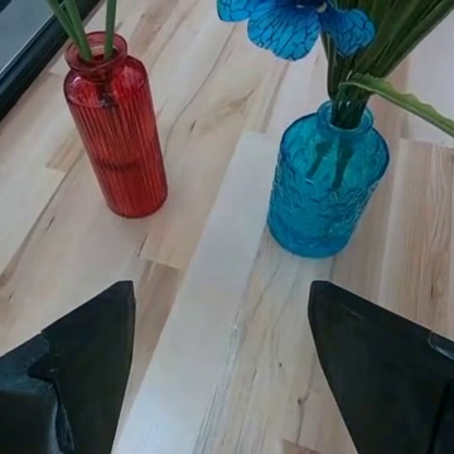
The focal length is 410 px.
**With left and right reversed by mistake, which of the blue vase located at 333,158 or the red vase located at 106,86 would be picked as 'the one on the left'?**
The blue vase.

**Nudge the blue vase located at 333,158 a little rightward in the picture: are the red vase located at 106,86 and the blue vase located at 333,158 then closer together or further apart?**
Further apart.

